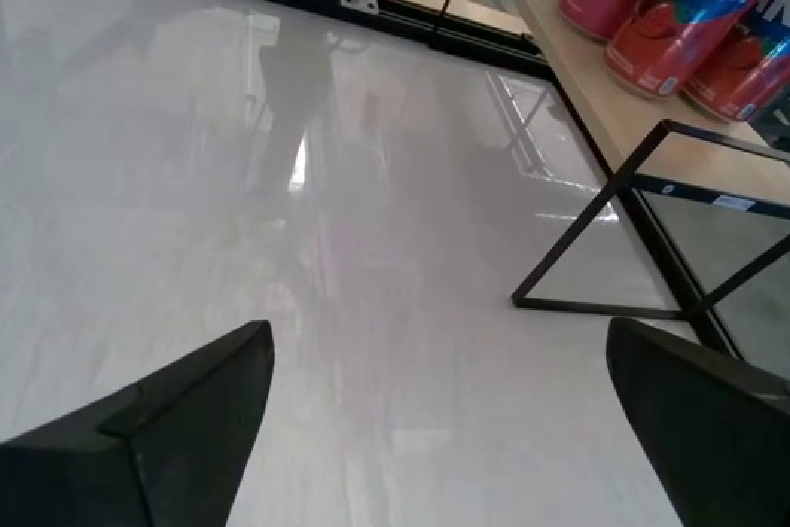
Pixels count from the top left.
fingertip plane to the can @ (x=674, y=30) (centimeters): 27.9
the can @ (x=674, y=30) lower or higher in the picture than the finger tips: higher
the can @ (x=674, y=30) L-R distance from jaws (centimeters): 18.4 to the right
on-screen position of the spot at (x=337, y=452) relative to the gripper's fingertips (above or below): below
